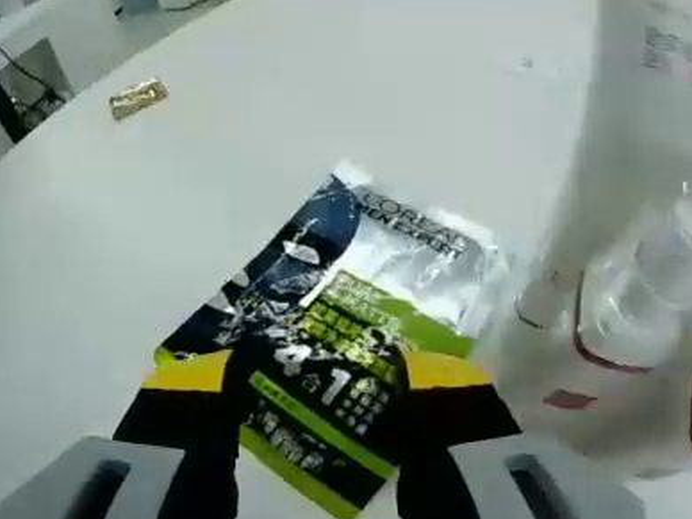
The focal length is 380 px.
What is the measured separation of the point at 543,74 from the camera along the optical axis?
29.4 centimetres

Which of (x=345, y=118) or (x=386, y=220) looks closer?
(x=386, y=220)

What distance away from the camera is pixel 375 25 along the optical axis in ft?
1.225

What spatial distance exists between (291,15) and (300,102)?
0.768 feet

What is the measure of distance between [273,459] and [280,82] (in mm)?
297

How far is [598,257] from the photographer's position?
0.077m

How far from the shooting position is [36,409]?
0.148m

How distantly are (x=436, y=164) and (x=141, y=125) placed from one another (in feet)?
0.848

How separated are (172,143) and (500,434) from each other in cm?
29.4

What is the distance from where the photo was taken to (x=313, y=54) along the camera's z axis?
0.339 m

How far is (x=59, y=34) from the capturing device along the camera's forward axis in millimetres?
1144

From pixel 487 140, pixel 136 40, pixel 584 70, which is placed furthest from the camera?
pixel 136 40

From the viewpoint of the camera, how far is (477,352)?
6.38 inches

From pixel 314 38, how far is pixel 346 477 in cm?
40.3

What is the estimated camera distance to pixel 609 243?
2.87 inches

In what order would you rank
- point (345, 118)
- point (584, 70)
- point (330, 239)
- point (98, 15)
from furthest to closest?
point (98, 15), point (584, 70), point (345, 118), point (330, 239)

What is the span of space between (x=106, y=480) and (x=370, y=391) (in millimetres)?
118

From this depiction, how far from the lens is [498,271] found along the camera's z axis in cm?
18.5

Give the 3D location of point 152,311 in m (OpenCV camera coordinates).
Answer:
(-0.104, 0.032, 0.186)

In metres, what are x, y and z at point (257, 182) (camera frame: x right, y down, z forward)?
(-0.057, -0.049, 0.236)

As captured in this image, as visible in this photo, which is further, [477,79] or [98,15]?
[98,15]

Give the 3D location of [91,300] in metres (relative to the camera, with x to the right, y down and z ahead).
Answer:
(-0.151, 0.032, 0.190)

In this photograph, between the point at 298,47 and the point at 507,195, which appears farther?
the point at 298,47
